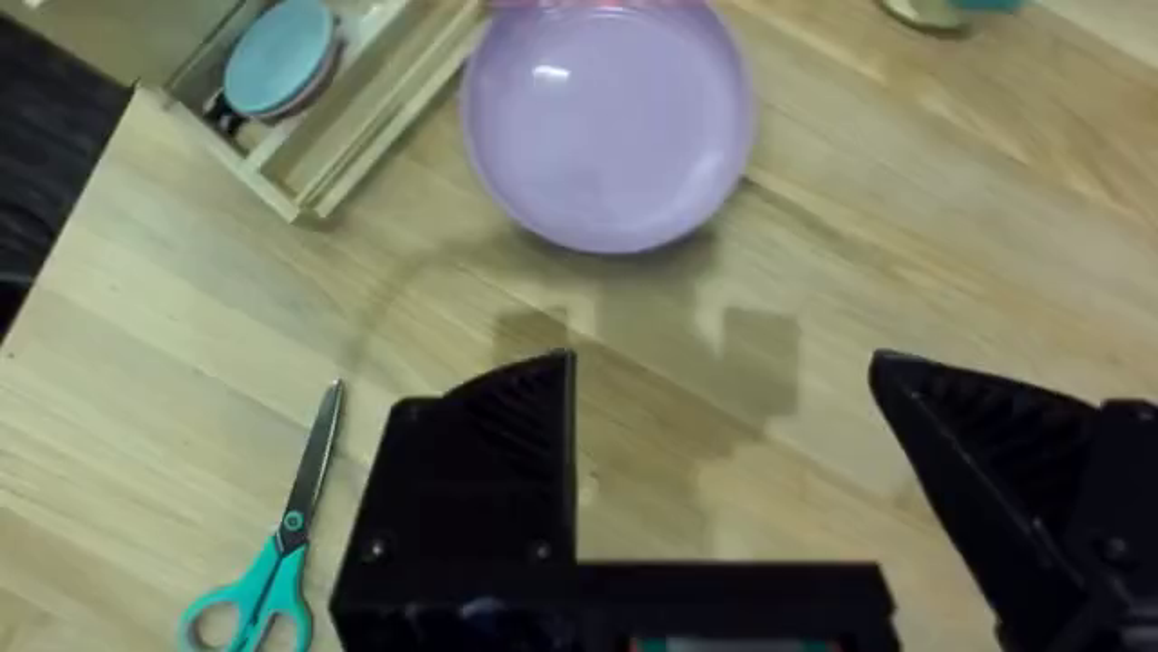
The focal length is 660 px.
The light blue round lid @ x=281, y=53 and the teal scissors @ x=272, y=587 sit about 33.1 cm from each other.
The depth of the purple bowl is 42.4 cm.
